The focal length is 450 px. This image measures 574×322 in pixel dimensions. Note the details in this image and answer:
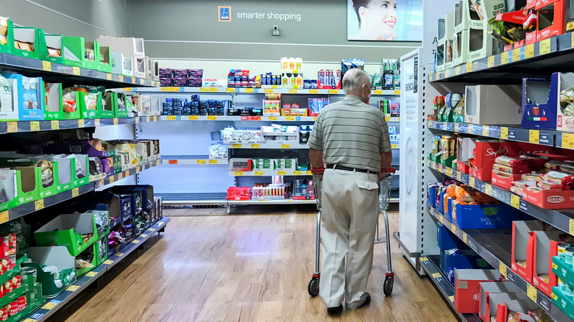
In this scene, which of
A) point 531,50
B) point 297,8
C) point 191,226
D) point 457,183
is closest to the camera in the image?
point 531,50

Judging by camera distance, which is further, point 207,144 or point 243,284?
point 207,144

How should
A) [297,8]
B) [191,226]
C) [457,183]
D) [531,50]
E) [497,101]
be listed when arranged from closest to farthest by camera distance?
[531,50] < [497,101] < [457,183] < [191,226] < [297,8]

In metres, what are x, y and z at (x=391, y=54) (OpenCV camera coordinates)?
(1.64, -1.68, 7.04)

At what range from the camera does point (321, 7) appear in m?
6.90

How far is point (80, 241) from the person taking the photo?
3.32 metres

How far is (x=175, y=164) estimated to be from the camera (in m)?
6.85

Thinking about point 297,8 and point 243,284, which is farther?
point 297,8

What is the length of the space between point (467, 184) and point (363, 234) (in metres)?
0.76

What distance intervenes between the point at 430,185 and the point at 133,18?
5.26m

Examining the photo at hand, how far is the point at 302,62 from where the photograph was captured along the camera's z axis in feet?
21.3

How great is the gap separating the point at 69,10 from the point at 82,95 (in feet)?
7.31

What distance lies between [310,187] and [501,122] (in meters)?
3.85

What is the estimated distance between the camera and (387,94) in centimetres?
643

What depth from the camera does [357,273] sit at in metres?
3.19

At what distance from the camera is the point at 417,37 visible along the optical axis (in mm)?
7020

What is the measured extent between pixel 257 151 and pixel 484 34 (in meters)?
4.79

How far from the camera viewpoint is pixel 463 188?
10.3 ft

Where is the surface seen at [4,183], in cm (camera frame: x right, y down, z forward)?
(-156, 12, 247)

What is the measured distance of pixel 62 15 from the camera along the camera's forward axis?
492 centimetres

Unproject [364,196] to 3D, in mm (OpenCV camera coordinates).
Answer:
(528, 243, 3059)

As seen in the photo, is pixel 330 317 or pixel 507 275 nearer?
pixel 507 275

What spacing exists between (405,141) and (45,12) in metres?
3.86
